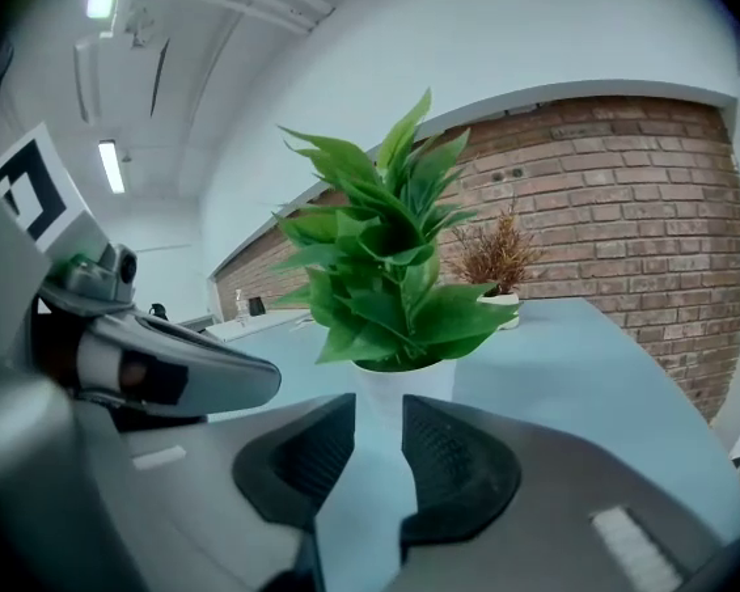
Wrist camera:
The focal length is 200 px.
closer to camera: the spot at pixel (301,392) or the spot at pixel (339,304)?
the spot at pixel (339,304)
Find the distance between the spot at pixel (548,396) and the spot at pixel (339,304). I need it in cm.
around 25.4 centimeters
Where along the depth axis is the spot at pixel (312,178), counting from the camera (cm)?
around 90.0 centimeters
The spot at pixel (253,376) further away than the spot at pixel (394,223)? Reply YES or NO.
NO
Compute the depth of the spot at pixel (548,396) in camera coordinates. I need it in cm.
around 16.6 centimeters
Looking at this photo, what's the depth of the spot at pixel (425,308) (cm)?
around 15.5 centimeters
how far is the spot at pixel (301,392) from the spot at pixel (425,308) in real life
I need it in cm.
around 25.9 centimeters
